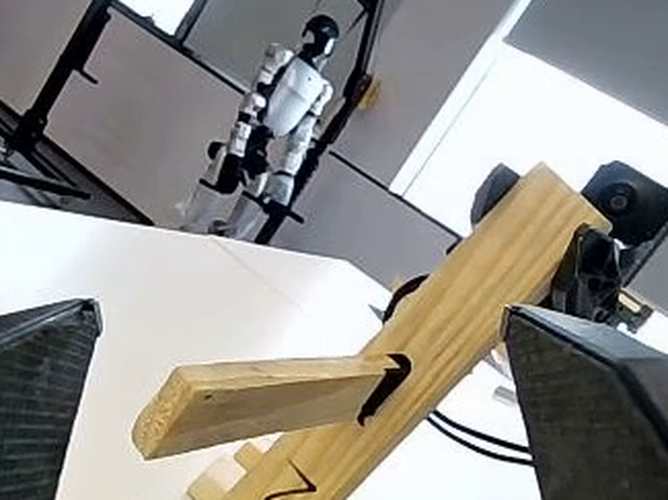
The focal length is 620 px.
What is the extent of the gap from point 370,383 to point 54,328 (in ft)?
0.487

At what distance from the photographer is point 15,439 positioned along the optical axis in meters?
0.074

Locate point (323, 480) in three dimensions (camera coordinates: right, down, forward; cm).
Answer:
(-0.4, 8.8, 23.6)

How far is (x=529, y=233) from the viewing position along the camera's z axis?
23.7 centimetres

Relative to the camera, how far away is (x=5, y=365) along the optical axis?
0.235 feet

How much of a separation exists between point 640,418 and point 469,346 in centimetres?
17.4

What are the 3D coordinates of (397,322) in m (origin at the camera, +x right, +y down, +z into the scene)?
(0.025, 0.028, 0.243)

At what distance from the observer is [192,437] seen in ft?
0.480

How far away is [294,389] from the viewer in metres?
0.180

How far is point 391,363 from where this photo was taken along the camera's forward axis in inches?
9.10

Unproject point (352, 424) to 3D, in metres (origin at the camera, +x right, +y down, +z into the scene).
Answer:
(0.007, 0.066, 0.233)

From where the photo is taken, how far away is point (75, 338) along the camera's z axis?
9.0 cm

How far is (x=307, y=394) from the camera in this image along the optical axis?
7.45 inches

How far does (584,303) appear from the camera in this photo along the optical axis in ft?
0.759
